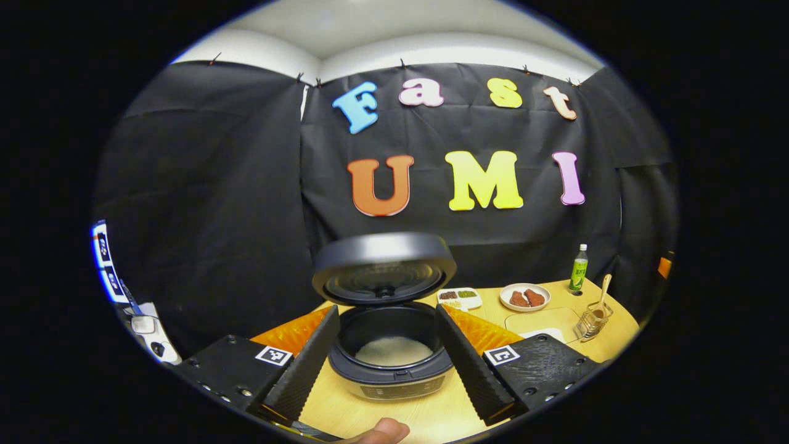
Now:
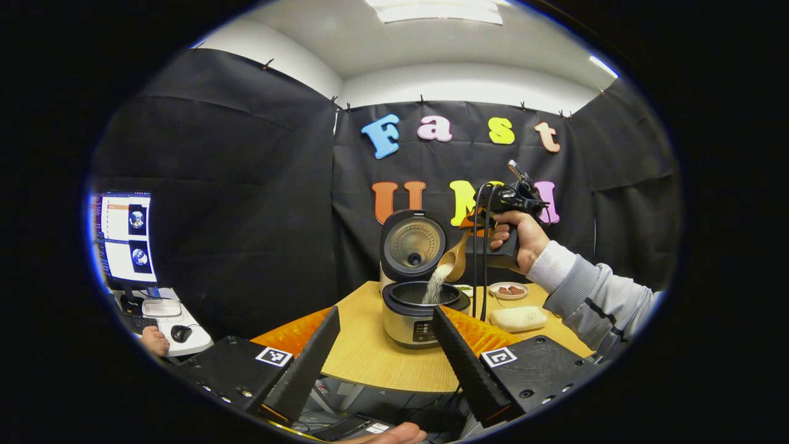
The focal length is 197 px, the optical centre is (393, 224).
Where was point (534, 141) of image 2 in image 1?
[545, 106]
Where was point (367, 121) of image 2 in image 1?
[339, 94]
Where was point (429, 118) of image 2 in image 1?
[413, 81]
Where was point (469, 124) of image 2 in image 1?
[463, 85]
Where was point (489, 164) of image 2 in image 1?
[494, 131]
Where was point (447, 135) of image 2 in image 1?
[437, 99]
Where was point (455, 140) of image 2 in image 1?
[447, 104]
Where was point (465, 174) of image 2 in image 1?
[464, 143]
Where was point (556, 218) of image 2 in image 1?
[580, 198]
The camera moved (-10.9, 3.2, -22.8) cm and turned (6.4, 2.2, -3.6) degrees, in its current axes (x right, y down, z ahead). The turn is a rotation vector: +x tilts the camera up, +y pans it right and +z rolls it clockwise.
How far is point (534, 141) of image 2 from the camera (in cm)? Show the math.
Same point in image 1: (545, 106)
Lens distortion: too large to triangulate
Depth by eye ≈ 94.2 cm
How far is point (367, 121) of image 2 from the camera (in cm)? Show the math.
Same point in image 1: (339, 94)
Lens distortion: too large to triangulate
Depth by eye ≈ 116.1 cm
